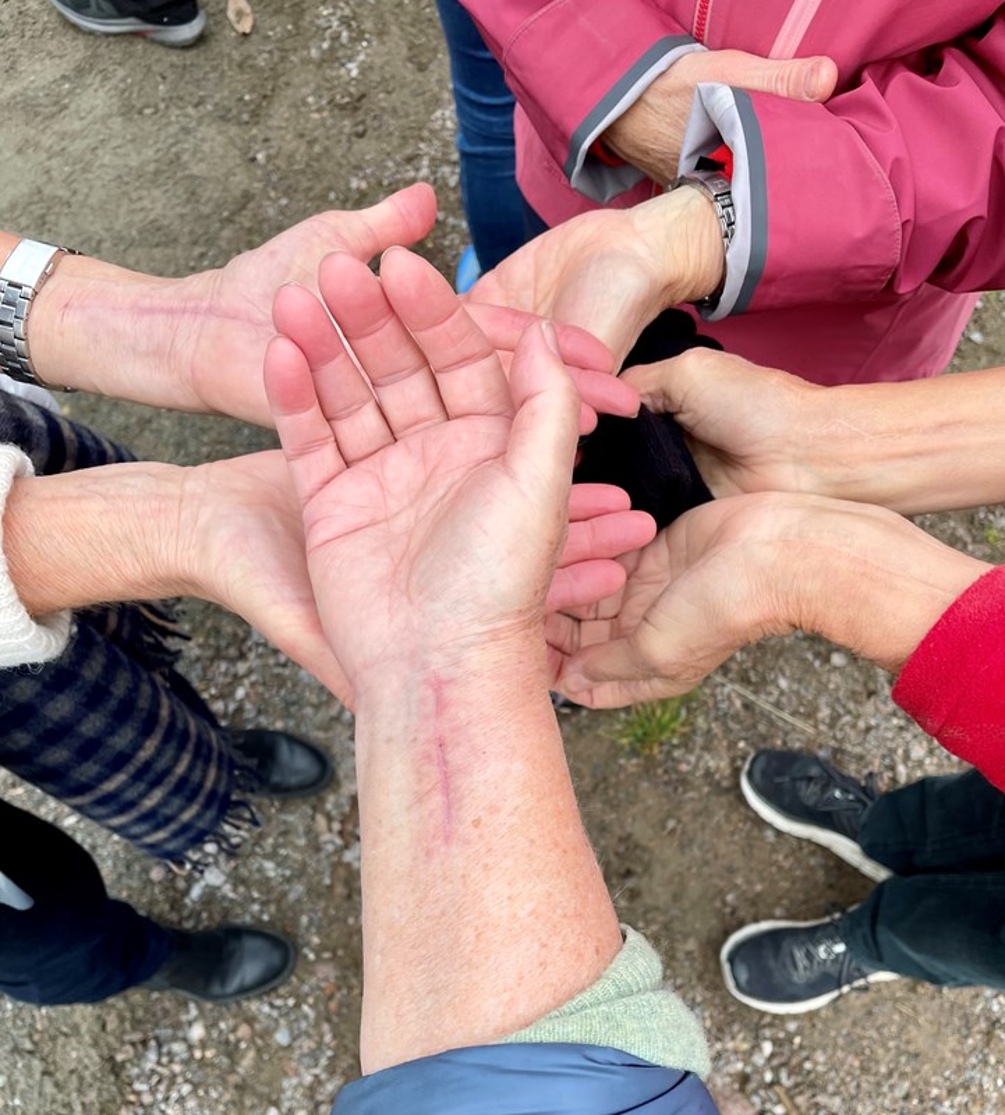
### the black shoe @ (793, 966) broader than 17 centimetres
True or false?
False.

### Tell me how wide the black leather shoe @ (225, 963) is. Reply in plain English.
To grasp the black leather shoe @ (225, 963), the gripper must open about 9 centimetres.

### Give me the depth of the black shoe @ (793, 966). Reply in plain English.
Along the camera's viewing axis, the black shoe @ (793, 966) is 144 centimetres out.

